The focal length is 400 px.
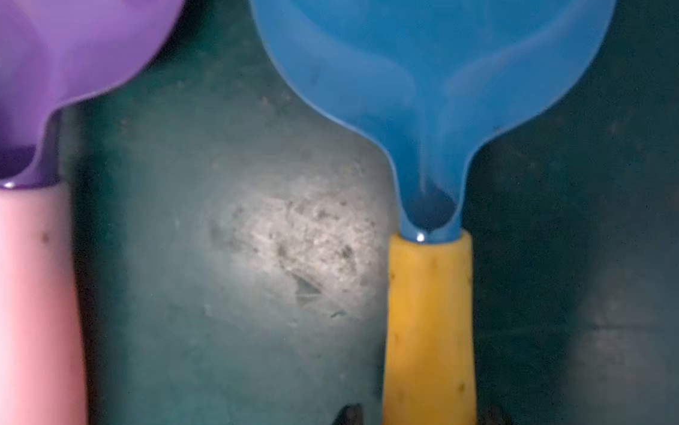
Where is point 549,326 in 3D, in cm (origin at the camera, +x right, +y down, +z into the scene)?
(5.1, 2.6, 9.0)

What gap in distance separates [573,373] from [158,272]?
110 millimetres

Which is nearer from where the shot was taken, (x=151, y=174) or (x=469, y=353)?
(x=469, y=353)

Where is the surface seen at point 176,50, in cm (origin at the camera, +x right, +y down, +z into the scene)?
(-3.6, -3.5, 10.2)

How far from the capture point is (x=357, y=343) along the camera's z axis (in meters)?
0.106

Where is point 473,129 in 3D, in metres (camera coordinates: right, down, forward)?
(0.028, -0.016, 0.079)

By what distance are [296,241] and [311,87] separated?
1.41 inches

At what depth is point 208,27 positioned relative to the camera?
0.325 ft

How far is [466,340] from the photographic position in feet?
0.260

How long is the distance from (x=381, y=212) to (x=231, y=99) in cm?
4.3

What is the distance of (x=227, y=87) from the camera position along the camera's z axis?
0.101m

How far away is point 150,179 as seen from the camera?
112 millimetres

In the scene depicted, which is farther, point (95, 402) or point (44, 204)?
point (95, 402)

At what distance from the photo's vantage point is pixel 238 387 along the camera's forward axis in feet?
0.390

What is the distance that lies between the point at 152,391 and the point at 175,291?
0.031 meters

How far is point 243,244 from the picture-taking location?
0.109 metres

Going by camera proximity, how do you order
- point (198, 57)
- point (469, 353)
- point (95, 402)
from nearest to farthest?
point (469, 353), point (198, 57), point (95, 402)

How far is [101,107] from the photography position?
111 millimetres

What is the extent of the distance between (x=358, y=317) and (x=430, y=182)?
4.1 cm

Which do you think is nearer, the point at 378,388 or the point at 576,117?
the point at 576,117

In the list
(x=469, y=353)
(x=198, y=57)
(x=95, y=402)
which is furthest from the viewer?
(x=95, y=402)

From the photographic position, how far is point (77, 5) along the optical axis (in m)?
0.102

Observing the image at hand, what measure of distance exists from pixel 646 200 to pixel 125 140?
12.5cm
